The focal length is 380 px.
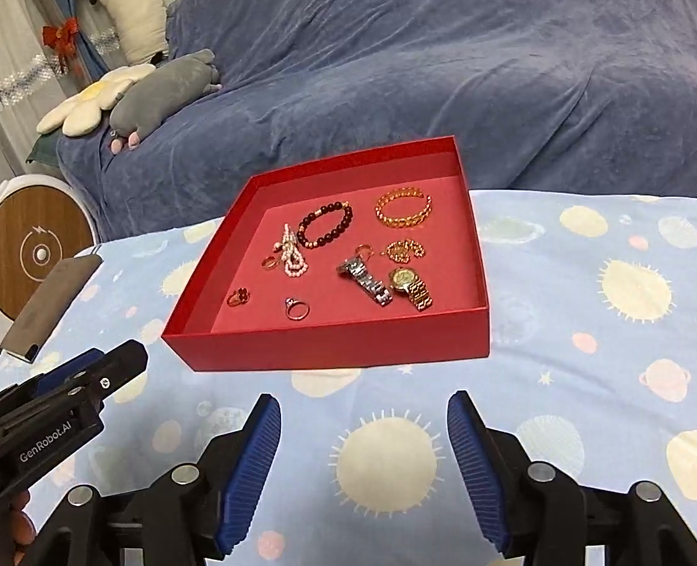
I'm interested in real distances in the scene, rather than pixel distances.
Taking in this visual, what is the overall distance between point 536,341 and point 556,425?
0.063m

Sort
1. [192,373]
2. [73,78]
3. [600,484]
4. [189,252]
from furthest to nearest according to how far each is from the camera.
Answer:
[73,78]
[189,252]
[192,373]
[600,484]

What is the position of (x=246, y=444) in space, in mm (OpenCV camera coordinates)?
(-25, 39, 85)

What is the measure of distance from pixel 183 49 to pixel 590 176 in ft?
5.022

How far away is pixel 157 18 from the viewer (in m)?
1.281

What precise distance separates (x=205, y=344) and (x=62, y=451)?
16.7cm

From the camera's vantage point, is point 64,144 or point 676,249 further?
point 64,144

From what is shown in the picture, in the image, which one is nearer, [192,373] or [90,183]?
[192,373]

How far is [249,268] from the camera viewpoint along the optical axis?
38.2 centimetres

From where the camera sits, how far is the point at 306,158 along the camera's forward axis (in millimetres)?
834

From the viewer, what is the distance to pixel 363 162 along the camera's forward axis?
0.403 metres

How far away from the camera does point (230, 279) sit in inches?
14.66

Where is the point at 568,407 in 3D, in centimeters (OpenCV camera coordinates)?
(13.3, 7.4, 19.4)

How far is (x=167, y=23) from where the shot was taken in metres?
1.279

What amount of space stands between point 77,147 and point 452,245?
129.9 cm

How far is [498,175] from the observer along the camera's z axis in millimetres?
714

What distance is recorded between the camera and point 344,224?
1.255 ft
